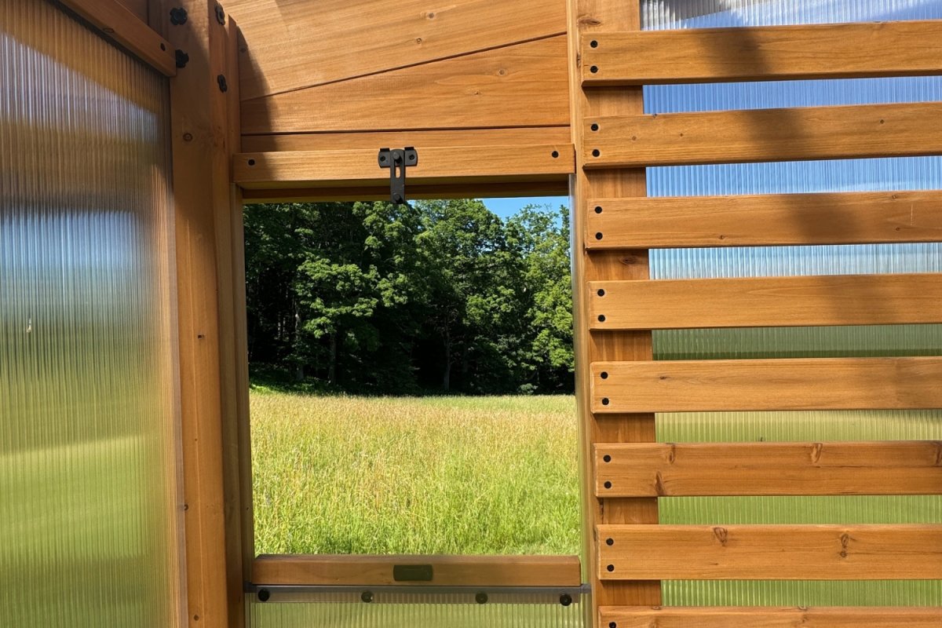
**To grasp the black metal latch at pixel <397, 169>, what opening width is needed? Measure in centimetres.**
6.3

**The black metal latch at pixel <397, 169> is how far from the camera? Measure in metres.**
1.711

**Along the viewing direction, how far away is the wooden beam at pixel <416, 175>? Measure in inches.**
67.6

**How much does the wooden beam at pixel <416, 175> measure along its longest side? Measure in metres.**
0.585

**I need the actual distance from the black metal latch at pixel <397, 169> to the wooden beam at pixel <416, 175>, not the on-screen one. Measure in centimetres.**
3.4

